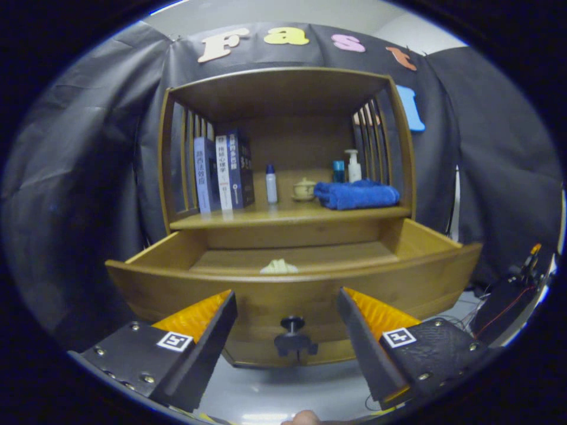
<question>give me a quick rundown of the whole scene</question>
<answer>A wooden shelf unit stands against black drapes, with colourful letters stuck up above it. Books, bottles, a lidded pot and a blue towel sit on the shelf, and the drawer below is pulled open with a pale crumpled item inside. Two gripper fingers with orange inner faces and square markers reach in from the bottom.</answer>
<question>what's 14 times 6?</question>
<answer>14 times 6 is 84.</answer>
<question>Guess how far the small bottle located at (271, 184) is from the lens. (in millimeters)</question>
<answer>614 mm</answer>
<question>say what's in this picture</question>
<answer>A gripper faces a wooden cabinet with an open drawer and a shelf of books, bottles, a small lidded pot and a blue towel.</answer>
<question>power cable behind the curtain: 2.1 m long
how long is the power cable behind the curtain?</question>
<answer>The power cable is 2.1 m long.</answer>
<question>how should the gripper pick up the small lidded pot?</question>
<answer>Gently, keeping it upright so the lid stays on.</answer>
